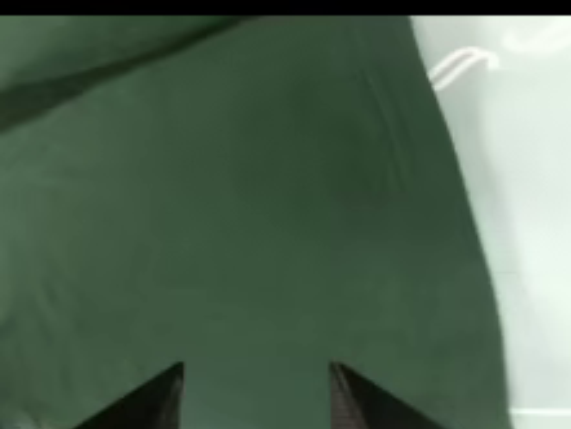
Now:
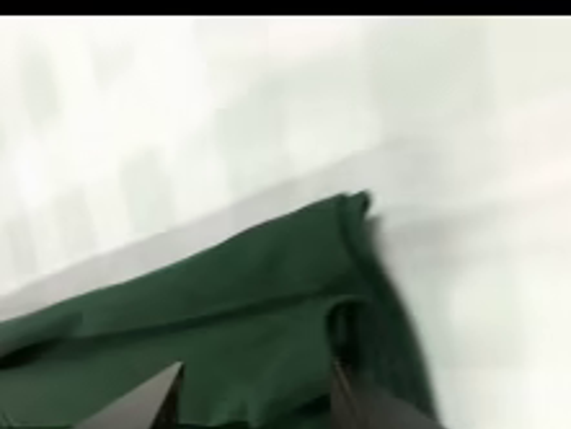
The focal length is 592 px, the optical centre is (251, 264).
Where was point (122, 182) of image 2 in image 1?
out of view
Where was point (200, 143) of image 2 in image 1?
out of view
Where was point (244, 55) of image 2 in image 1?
out of view
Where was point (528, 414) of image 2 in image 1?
out of view
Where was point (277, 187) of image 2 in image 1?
out of view
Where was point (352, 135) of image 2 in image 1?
out of view
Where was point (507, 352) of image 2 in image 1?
out of view
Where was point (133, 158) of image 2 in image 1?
out of view
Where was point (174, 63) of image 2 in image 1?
out of view
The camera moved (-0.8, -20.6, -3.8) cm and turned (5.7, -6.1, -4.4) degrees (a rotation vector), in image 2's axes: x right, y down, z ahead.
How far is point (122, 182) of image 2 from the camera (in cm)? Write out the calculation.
Match in image 1: out of view, so can't triangulate
Depth ~ 31.7 cm
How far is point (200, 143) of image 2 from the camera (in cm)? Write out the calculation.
Match in image 1: out of view, so can't triangulate
Depth ~ 27.0 cm
